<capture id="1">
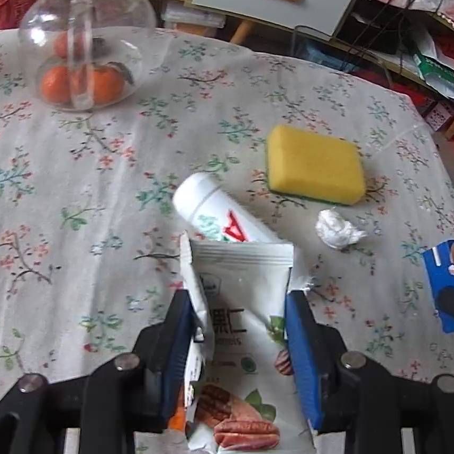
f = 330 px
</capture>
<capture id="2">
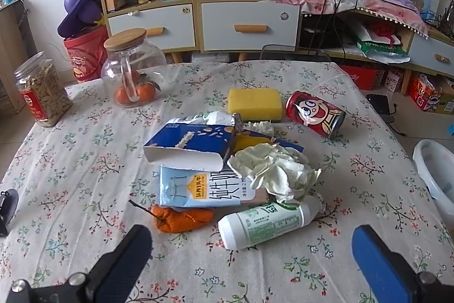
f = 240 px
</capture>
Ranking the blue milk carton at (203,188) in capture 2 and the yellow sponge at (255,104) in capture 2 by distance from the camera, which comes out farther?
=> That would be the yellow sponge.
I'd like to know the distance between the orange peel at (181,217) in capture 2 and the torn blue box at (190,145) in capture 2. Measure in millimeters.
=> About 80 millimetres, straight-line.
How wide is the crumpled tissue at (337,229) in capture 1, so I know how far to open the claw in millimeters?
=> Probably around 38 millimetres.
